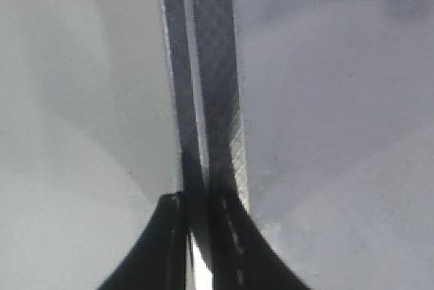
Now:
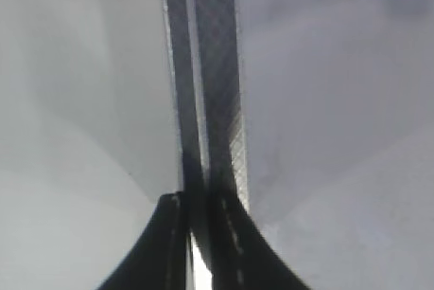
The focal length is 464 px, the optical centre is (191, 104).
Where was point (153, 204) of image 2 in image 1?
[153, 203]
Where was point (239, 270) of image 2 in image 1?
on the gripper
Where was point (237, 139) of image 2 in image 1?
[237, 139]
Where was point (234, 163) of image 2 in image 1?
[233, 162]
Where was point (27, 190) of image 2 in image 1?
[27, 190]
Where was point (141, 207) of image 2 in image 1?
[139, 205]
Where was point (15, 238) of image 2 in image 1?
[15, 237]
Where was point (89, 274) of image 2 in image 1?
[88, 272]
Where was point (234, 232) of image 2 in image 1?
on the gripper
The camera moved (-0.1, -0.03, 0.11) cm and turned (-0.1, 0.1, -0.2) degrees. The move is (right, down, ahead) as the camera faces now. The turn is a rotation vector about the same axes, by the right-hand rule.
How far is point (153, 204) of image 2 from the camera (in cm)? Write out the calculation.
Match in image 1: (153, 203)
Lens distortion: small
Corrected for the turn = (153, 203) rotated by (0.1, -0.1, 0.2) degrees = (152, 202)
Disparity in y = 202 - 204 = -2 px, too small to triangulate
Estimated depth ≈ 13.0 cm
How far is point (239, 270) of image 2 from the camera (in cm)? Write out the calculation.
Match in image 1: it moves with the camera, so can't triangulate
Estimated depth ≈ 8.2 cm
